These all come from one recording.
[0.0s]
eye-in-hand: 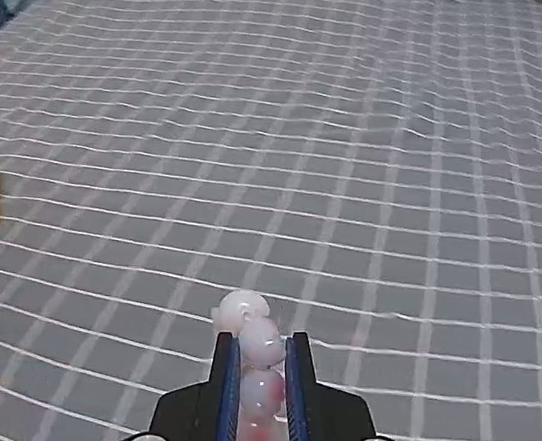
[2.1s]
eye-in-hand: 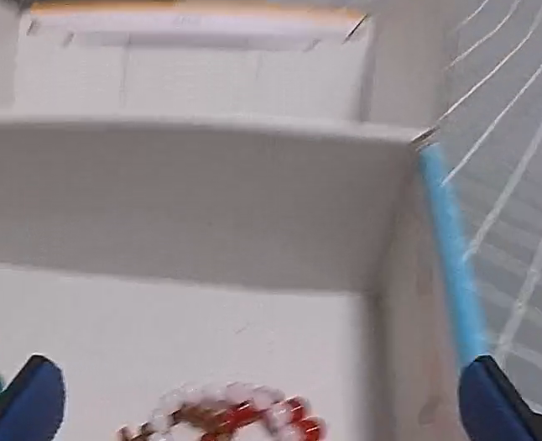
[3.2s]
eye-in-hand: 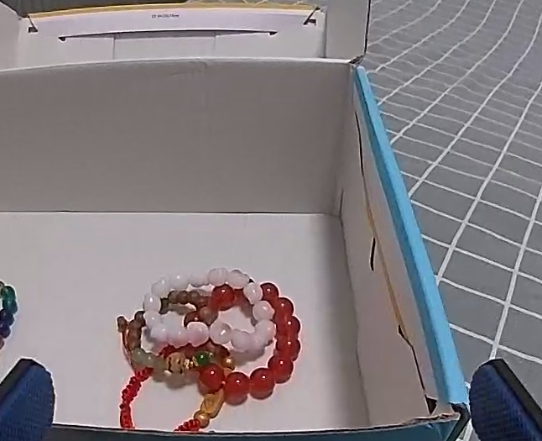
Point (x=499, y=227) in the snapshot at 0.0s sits 0.492 metres from the camera.
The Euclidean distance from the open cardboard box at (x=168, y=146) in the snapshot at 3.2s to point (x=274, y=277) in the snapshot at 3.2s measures 0.112 metres.
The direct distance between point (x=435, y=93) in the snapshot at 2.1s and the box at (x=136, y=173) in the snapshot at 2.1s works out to 0.155 metres.
